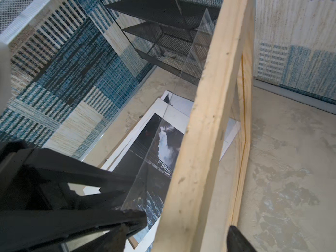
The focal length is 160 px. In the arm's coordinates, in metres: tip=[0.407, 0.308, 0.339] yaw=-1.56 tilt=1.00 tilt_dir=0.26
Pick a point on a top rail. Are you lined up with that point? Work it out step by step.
Top rail: at (205, 126)
Spot straight below the gripper: (173, 237)
Offset right in the image: about 0.027 m
Offset up in the image: about 0.054 m
Image right, in the arm's axes = (cos(yaw), sin(yaw)) = (cos(-1.56), sin(-1.56)) = (0.011, -1.000)
Image up, in the arm's axes = (-sin(yaw), cos(yaw)) = (1.000, 0.011)
Move = offset right * image right + offset up * image up = 0.027 * (0.011, -1.000) + 0.054 * (1.000, 0.011) = (0.054, -0.026) m
Target = tip + move = (0.407, 0.308) + (0.054, -0.026) = (0.461, 0.282) m
Distance to move = sqrt(0.054^2 + (-0.026)^2) = 0.060 m
Lined up (within 0.02 m)? 0.060 >= 0.02, so no
